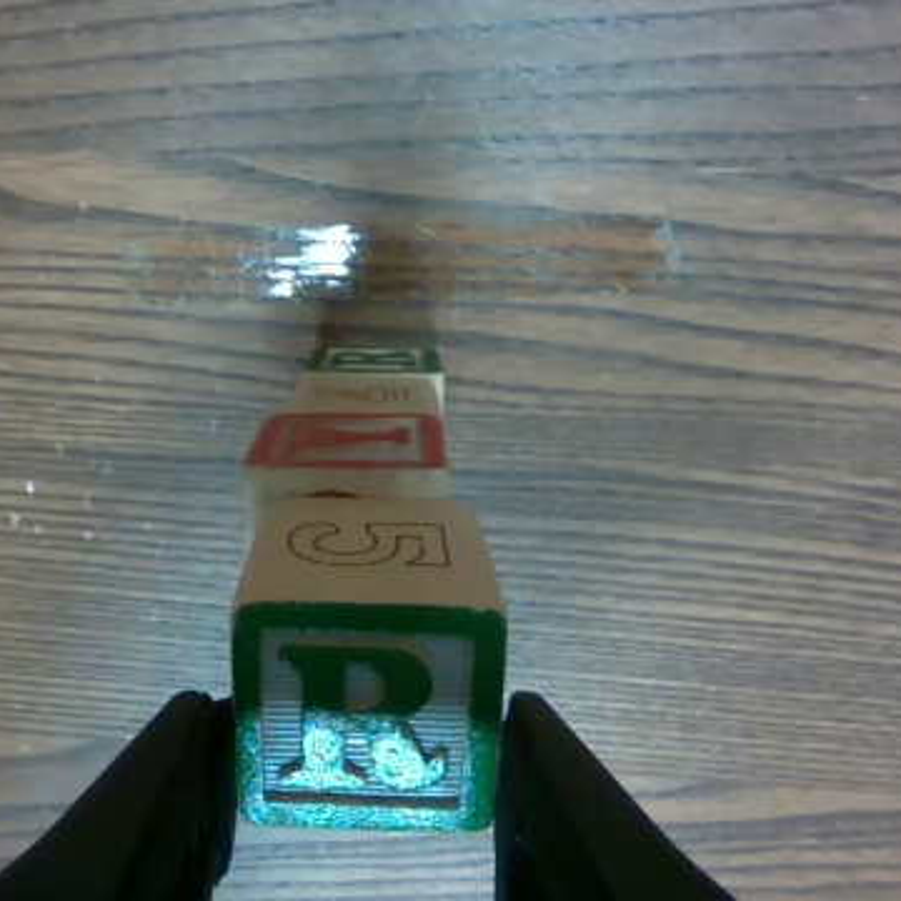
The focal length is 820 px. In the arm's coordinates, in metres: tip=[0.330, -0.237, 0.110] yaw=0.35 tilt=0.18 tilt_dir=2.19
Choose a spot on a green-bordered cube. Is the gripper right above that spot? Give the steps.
Green-bordered cube: pixel (371, 614)
Going straight down, the gripper lands at: (331, 741)
Offset right in the picture ~ 0.004 m
Offset up in the picture ~ 0.018 m
Picture right, in the arm's axes = (cos(yaw), sin(yaw)) = (cos(0.35), sin(0.35)) = (0.939, 0.343)
Picture up, in the arm's axes = (-sin(yaw), cos(yaw)) = (-0.343, 0.939)
Move = offset right * picture right + offset up * picture up = 0.004 * (0.939, 0.343) + 0.018 * (-0.343, 0.939) = (-0.002, 0.018) m
Goal = tip + move = (0.330, -0.237) + (-0.002, 0.018) = (0.328, -0.219) m
Distance to move = sqrt((-0.002)**2 + 0.018**2) = 0.018 m
Lined up (within 0.02 m)? 0.018 < 0.02, so yes
